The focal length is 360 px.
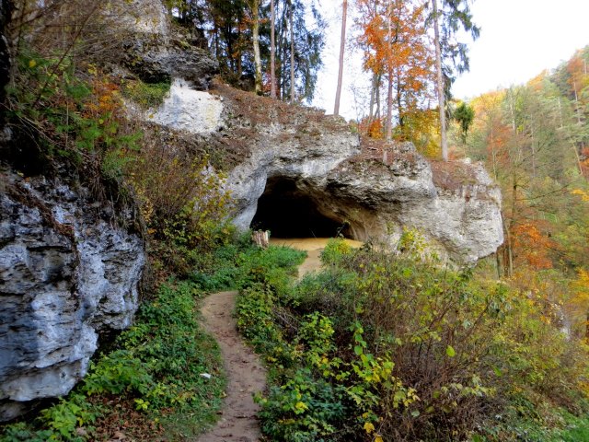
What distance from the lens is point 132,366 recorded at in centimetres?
468

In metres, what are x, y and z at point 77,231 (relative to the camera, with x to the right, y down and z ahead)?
(-2.62, 0.13, 4.40)

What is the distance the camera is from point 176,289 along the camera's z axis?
7445 millimetres

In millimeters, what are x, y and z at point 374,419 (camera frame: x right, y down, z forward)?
(986, 2456, 4504)

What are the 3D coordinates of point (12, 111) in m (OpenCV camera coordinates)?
(-2.88, -1.11, 3.71)

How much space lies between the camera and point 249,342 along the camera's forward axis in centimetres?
680

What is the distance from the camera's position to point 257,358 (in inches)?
253

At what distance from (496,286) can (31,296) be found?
19.6ft

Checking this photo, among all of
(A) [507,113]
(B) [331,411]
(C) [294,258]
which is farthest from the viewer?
(A) [507,113]

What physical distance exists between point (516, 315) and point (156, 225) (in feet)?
27.4

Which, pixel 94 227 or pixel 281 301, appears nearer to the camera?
pixel 94 227

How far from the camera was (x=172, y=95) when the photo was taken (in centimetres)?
1227

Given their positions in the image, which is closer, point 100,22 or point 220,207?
point 100,22

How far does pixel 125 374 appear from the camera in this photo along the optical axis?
453 centimetres

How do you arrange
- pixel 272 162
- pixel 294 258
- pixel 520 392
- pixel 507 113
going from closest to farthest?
pixel 520 392 → pixel 294 258 → pixel 272 162 → pixel 507 113

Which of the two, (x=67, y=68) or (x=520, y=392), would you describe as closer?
(x=67, y=68)

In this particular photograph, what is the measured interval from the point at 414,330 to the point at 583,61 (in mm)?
54375

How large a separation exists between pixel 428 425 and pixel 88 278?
15.6ft

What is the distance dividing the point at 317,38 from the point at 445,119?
364 inches

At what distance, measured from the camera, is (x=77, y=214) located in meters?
4.46

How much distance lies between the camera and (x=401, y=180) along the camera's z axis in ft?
48.3

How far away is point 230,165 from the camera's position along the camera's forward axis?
40.7ft

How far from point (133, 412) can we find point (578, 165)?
3765 cm
